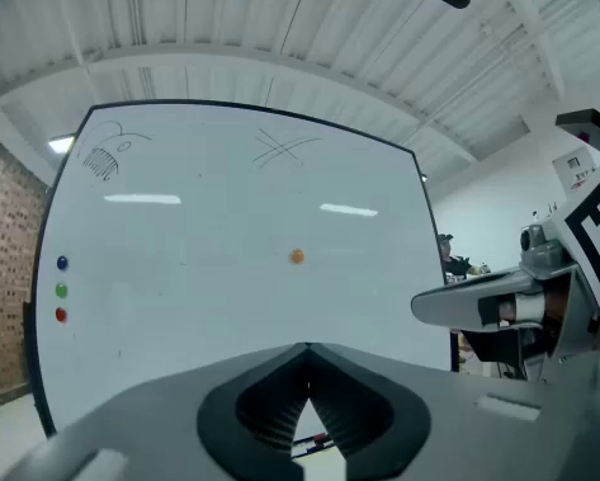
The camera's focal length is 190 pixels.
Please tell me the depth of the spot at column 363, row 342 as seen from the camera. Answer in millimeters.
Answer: I'd estimate 412 millimeters.
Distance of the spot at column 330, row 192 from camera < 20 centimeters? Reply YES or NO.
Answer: NO
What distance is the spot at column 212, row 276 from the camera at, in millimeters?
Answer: Depth: 360 millimeters.
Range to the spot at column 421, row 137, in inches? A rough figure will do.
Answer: It's roughly 80 inches from the lens.
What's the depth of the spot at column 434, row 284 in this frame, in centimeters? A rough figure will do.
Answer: The spot at column 434, row 284 sits about 54 centimeters away.
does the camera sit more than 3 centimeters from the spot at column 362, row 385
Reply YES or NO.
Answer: YES
